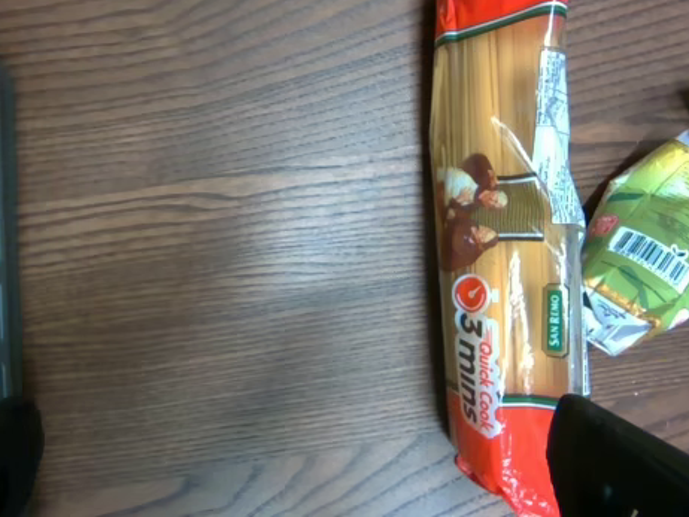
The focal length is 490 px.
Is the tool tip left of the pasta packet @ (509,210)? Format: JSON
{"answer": true}
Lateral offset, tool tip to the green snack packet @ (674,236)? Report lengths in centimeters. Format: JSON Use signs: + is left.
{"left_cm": -19.3}
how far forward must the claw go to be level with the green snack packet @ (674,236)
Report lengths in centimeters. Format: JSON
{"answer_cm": 14.7}
